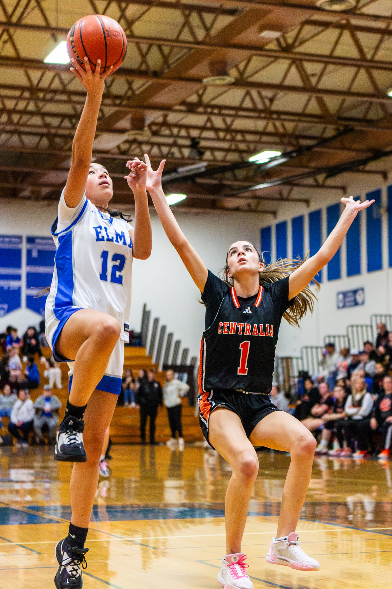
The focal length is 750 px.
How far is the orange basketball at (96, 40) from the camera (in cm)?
334.8
